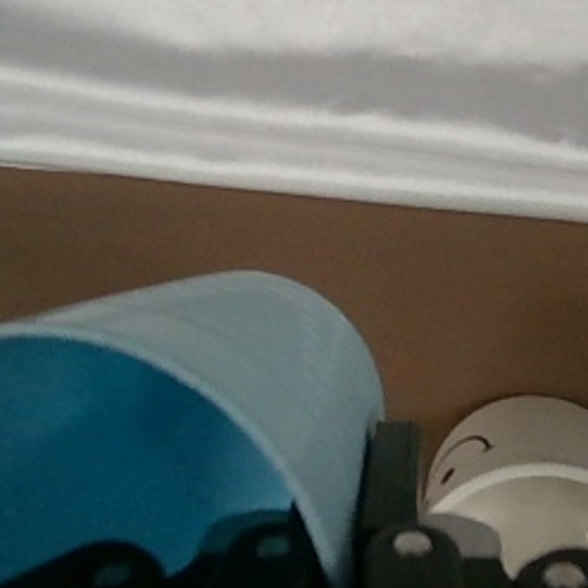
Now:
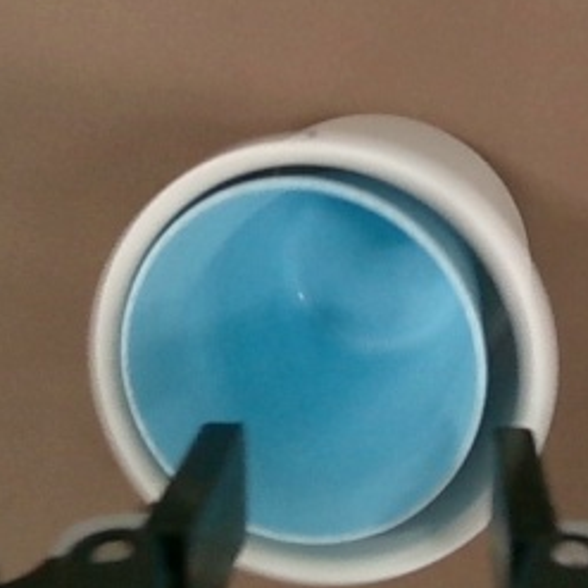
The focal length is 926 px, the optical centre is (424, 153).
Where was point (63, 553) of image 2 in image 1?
on the gripper
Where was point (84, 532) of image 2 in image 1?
on the gripper
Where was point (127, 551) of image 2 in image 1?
on the gripper
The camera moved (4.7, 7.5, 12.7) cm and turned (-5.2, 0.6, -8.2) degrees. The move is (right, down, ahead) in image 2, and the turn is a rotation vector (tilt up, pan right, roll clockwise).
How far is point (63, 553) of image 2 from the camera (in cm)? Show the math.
Match in image 1: it moves with the camera, so can't triangulate
Depth by eye ≈ 11.8 cm
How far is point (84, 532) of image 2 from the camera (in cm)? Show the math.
Match in image 1: it moves with the camera, so can't triangulate
Depth by eye ≈ 12.1 cm
